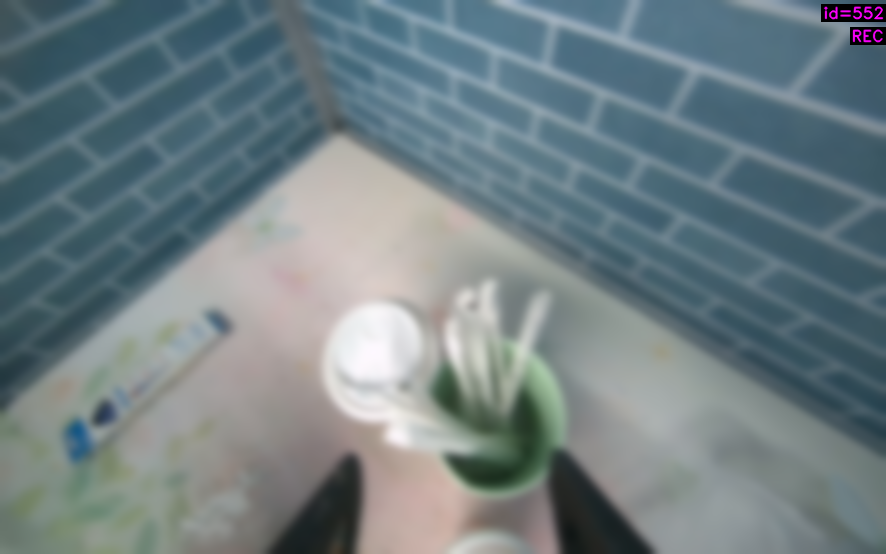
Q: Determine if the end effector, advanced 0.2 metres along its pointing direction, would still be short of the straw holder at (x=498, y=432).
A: No
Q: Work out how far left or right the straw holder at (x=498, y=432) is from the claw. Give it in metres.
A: Just about 0.048 metres to the right.
